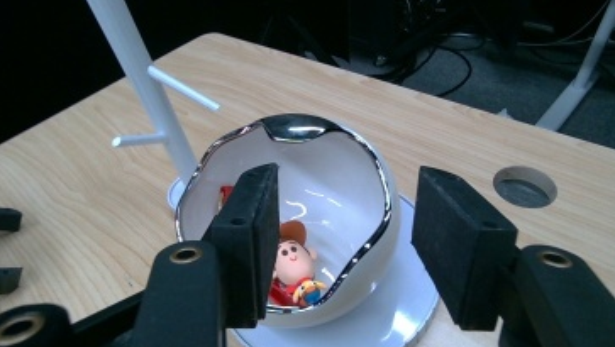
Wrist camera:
Identify whichever of the point at (146, 332) and the point at (370, 88) lies farther from the camera.
Answer: The point at (370, 88)
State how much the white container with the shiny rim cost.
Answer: The photo can't show what the container cost, so I can't tell.
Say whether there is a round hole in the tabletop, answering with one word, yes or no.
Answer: Yes
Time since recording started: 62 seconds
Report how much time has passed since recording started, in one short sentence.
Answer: 62 seconds have passed since recording started.
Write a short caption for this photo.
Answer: Gripper over a toy in a white bowl
Is the separation between the point at (395, 2) and the camera under 90 centimetres?
Answer: No
camera to the bowl at (332, 190) distance pls
In centimetres, please.
Answer: 26.8 centimetres
